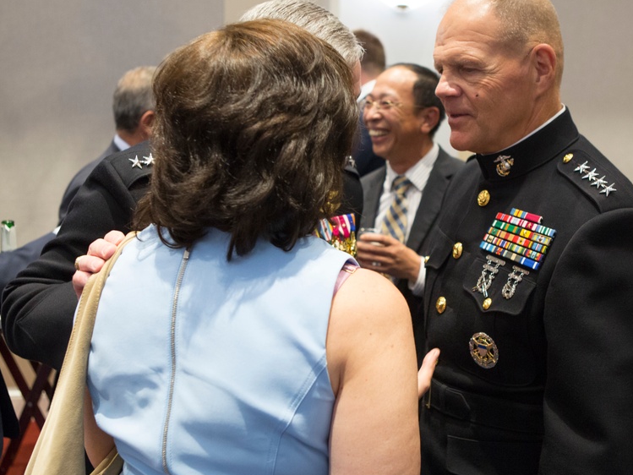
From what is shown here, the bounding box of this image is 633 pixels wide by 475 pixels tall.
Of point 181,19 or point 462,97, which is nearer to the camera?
point 462,97

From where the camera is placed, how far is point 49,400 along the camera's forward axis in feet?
12.9

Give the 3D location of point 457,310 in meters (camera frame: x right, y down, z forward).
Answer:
(0.30, 0.15, 1.56)

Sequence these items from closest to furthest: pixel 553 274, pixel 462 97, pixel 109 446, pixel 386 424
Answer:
pixel 386 424 → pixel 109 446 → pixel 553 274 → pixel 462 97

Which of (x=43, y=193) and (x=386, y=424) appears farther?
(x=43, y=193)

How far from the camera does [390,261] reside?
2.14 metres

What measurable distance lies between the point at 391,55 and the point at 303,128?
3.94 metres

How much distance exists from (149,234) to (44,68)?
362cm

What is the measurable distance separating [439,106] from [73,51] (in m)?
2.23

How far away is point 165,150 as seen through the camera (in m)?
0.97

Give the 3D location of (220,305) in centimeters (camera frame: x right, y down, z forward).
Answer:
(-12, 8, 93)

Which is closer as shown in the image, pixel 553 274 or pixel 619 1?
pixel 553 274

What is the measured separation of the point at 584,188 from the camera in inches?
56.0

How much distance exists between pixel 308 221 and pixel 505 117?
30.8 inches

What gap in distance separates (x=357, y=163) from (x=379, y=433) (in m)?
2.92

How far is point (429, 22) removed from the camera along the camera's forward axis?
464 centimetres

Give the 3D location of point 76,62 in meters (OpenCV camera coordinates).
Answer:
(-1.36, -0.99, 4.29)

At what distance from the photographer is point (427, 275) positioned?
69.7 inches

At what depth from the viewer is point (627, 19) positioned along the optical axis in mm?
4611

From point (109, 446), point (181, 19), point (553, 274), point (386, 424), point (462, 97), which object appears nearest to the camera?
point (386, 424)

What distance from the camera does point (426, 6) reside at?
4647 millimetres

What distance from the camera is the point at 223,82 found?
909 mm

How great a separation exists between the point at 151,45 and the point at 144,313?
3.63 metres
